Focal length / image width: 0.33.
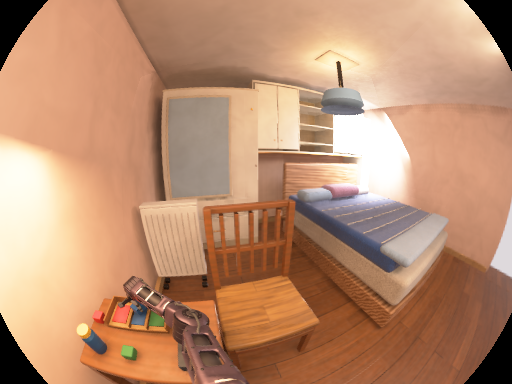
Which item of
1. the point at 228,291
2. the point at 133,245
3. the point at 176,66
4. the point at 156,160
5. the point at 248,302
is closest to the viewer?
the point at 248,302

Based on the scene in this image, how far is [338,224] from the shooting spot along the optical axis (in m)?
1.61

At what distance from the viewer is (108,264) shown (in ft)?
2.40

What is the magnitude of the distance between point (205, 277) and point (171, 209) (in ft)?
3.00

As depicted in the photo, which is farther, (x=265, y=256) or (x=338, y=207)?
(x=338, y=207)

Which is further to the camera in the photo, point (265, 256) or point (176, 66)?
point (176, 66)

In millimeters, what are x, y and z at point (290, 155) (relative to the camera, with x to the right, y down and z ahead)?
(690, -730, 3311)

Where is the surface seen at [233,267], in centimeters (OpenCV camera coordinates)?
(-28.5, 95.7, 200.6)

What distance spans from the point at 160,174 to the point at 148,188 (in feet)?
2.05

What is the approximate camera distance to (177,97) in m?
1.75

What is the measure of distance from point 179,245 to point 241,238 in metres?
1.16

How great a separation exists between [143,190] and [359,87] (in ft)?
11.37

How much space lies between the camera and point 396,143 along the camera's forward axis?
2.66 meters

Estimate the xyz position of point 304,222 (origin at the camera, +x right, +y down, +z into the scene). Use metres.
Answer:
(0.674, 0.424, 2.279)

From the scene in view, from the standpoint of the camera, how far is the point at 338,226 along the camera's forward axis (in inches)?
62.76

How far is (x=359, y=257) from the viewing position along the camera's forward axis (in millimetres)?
1309

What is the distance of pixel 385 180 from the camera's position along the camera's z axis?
10.076 ft

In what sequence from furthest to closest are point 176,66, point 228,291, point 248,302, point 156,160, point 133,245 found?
point 156,160 → point 176,66 → point 133,245 → point 228,291 → point 248,302

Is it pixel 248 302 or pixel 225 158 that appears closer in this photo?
pixel 248 302

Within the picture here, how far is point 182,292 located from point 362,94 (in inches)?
161.74

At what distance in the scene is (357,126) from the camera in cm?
283.5

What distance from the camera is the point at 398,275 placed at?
35.31 inches

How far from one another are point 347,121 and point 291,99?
1256 millimetres
